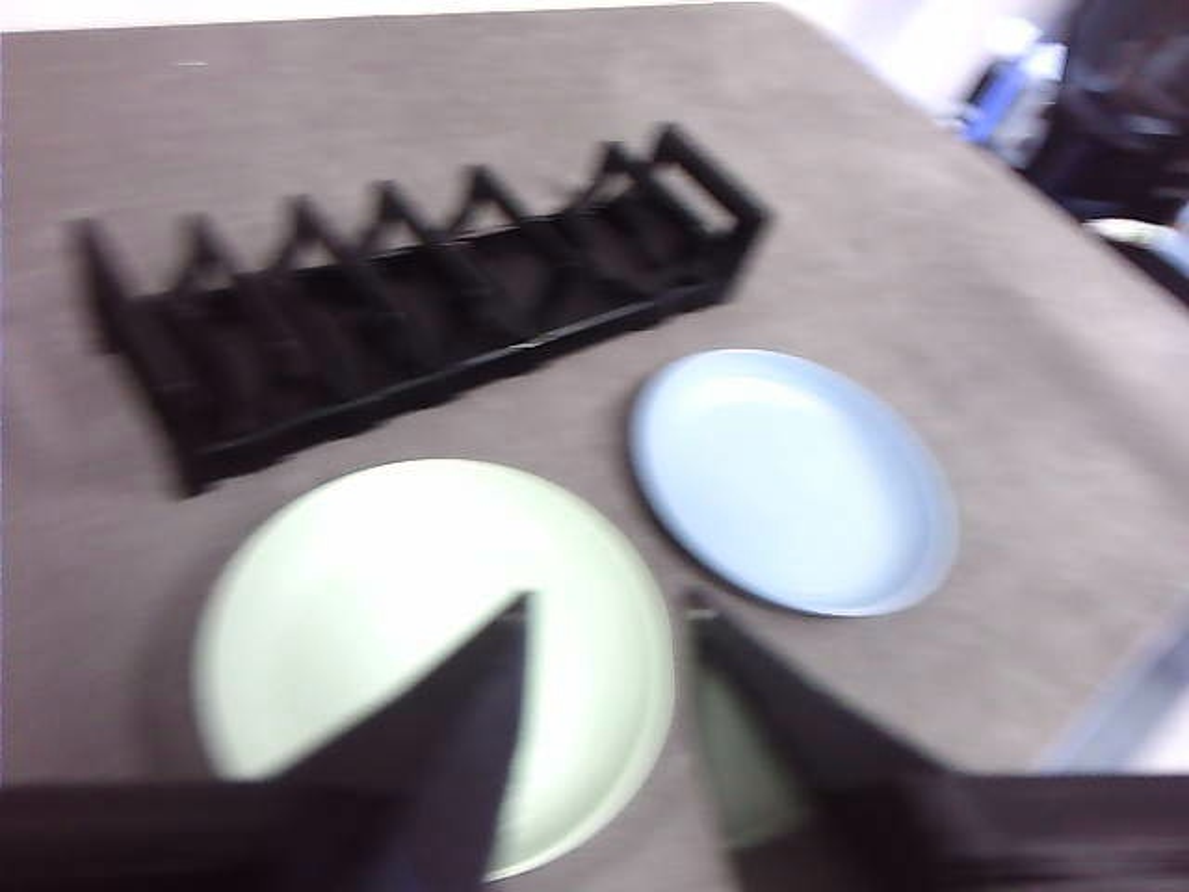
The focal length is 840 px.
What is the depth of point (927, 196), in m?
0.833
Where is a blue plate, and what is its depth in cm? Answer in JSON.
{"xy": [794, 476], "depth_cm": 53.2}
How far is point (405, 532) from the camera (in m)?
0.419
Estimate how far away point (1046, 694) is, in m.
0.478
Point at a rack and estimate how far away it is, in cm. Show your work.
Position in the image: (418, 298)
Opposite edges: (119, 361), (750, 259)
Span in pixels = √((750 - 119)² + (361 - 259)²) = 639 px
Real span ≈ 40.0 cm
Depth = focal length · real span / span in pixels = 840 · 40.0 / 639 = 52.6 cm
